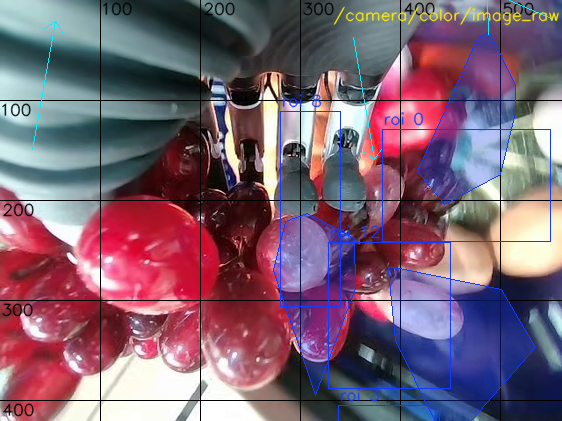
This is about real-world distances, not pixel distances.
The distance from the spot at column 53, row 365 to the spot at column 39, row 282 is three centimetres.
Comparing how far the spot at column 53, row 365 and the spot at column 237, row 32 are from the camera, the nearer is the spot at column 237, row 32.
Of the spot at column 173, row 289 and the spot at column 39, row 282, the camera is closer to the spot at column 173, row 289.
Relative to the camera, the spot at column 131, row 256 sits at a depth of six centimetres.
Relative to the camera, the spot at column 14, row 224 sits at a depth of eight centimetres.
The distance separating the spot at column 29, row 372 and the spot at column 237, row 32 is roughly twelve centimetres.
